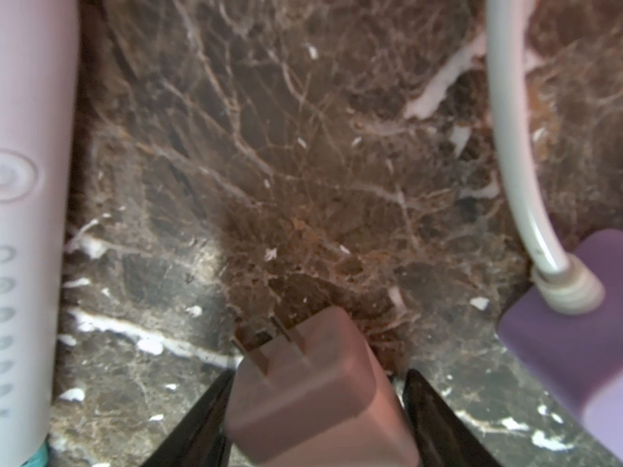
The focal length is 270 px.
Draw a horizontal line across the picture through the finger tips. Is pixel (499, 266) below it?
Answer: no
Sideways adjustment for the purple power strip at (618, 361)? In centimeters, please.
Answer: right 7.1
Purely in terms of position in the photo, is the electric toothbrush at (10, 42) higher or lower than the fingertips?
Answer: higher
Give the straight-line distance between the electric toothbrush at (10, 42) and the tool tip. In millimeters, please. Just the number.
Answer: 110
